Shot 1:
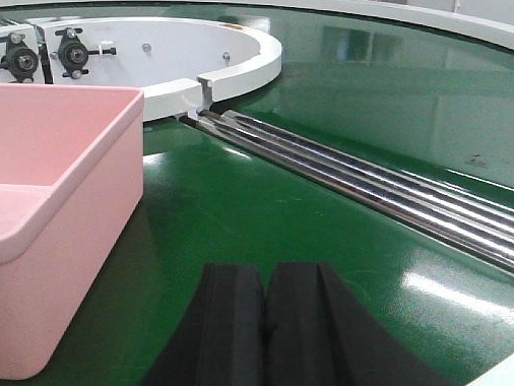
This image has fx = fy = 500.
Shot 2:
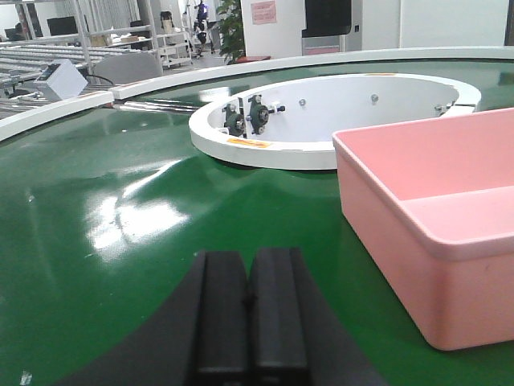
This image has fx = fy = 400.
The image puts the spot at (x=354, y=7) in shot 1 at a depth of 137 cm.
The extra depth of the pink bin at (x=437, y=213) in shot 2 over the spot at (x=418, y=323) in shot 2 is 15 cm.
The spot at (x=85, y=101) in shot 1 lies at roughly 45 cm from the camera.
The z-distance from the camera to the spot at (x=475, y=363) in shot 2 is 27 cm.
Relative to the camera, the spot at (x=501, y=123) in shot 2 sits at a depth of 47 cm.
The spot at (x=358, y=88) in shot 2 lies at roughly 108 cm from the camera.
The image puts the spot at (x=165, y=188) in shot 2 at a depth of 61 cm.
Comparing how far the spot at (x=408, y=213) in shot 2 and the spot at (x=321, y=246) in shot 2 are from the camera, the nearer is the spot at (x=408, y=213) in shot 2.
